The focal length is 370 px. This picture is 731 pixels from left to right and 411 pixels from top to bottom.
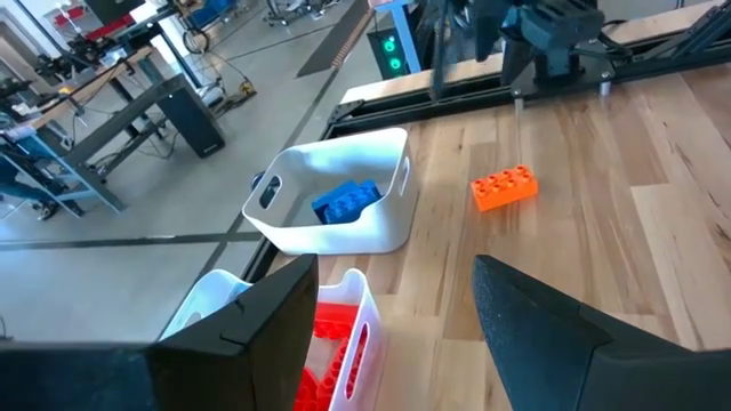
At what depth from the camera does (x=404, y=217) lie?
0.413 meters

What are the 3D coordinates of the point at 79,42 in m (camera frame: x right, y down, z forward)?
(-2.485, -1.429, 3.152)

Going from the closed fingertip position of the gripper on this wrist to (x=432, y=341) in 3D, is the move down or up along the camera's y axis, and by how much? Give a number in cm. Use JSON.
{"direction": "down", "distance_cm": 9.8}

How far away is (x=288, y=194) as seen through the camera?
1.693ft

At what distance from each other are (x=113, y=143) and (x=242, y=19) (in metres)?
3.263

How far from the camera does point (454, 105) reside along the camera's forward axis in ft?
1.862

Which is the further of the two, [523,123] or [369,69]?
[369,69]

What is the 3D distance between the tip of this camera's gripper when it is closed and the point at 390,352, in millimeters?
248

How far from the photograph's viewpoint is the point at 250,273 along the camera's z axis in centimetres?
44.8

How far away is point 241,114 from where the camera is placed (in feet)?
11.115

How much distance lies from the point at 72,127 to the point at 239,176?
143.7 cm

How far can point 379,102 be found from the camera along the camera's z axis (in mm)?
655

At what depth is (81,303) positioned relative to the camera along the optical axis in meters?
2.153

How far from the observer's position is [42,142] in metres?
2.560

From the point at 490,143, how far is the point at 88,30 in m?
4.311

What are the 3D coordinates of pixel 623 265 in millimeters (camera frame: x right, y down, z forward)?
(214, 48, 308)

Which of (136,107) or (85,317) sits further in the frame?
(136,107)

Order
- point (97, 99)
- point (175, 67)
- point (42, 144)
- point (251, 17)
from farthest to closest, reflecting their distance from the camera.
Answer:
1. point (251, 17)
2. point (175, 67)
3. point (97, 99)
4. point (42, 144)

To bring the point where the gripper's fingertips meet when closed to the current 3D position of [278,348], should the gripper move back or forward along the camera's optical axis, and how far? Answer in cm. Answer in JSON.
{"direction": "back", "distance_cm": 4.1}

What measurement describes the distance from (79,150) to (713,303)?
11.312 feet

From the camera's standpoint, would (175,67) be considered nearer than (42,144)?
No

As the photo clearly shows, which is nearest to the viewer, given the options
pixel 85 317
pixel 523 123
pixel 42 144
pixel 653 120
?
pixel 653 120

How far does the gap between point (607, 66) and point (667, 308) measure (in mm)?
336

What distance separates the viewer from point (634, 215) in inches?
13.29

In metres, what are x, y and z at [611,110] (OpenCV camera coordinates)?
(0.297, -0.120, 0.447)

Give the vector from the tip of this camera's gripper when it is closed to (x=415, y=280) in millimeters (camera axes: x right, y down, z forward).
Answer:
(38, 54, 267)

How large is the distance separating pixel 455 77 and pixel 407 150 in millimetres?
283
